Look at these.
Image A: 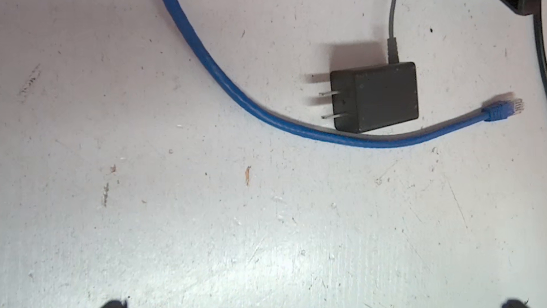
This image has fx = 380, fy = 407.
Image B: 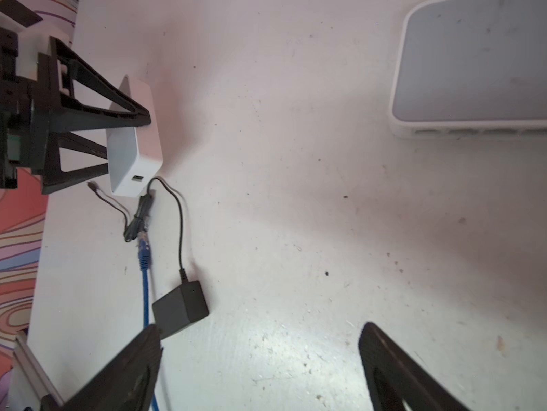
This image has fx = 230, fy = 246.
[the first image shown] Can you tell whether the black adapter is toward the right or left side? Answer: right
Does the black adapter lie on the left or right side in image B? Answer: left
